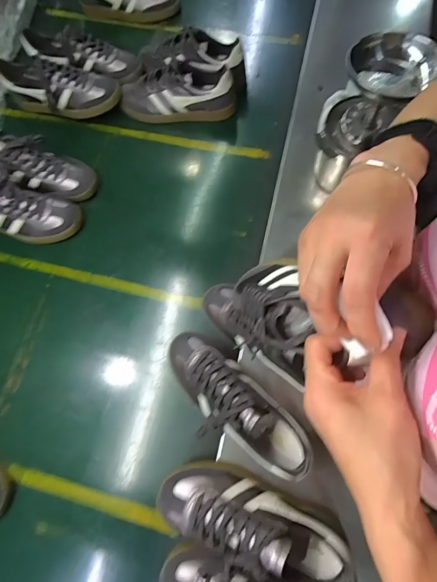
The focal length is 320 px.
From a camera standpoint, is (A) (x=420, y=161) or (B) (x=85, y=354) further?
(B) (x=85, y=354)

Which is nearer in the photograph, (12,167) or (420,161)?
(420,161)

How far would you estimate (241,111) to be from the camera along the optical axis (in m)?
0.796

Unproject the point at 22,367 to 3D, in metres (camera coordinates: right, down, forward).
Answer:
(-0.359, 0.138, 0.617)

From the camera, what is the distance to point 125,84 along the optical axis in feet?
2.462

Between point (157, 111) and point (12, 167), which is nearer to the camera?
point (12, 167)

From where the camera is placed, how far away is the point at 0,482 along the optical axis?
55.9 cm

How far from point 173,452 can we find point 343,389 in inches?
16.22

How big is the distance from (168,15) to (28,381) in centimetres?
99.9

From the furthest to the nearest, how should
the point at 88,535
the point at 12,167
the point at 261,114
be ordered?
the point at 261,114
the point at 12,167
the point at 88,535

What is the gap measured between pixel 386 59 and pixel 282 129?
1.344 ft

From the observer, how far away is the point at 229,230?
0.664 meters

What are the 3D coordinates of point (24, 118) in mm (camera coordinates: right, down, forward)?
(-475, -426, 803)

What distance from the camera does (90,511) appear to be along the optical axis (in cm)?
55.6

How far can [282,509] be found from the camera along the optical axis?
440mm

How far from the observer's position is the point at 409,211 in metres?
0.221

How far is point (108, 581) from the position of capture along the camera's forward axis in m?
0.523

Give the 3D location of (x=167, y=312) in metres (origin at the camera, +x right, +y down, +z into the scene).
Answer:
(-0.096, 0.040, 0.620)

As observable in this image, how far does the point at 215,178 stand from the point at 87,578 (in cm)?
73.8

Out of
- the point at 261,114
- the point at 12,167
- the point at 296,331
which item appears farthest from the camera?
the point at 261,114

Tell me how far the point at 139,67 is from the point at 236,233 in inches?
18.34

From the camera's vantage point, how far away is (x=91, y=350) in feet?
2.051

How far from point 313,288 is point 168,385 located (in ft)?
1.440
